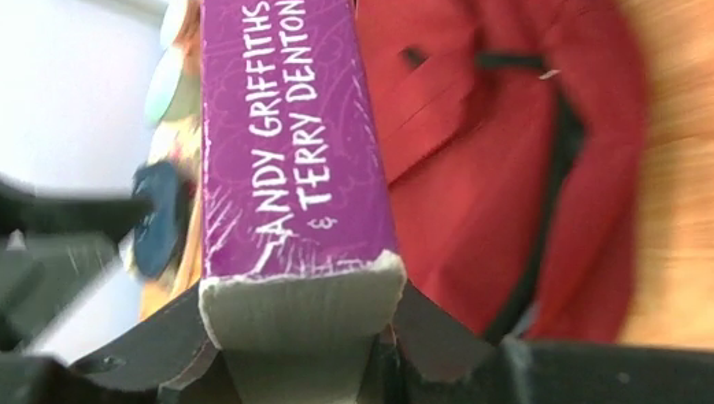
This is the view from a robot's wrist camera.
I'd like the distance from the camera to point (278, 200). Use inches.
~2.8 in

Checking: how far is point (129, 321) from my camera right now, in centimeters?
~85.0 cm

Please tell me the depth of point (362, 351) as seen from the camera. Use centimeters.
~9.0 cm

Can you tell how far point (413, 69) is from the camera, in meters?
~0.383 m

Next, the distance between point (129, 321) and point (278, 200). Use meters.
~0.863 m

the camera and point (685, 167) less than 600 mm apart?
yes

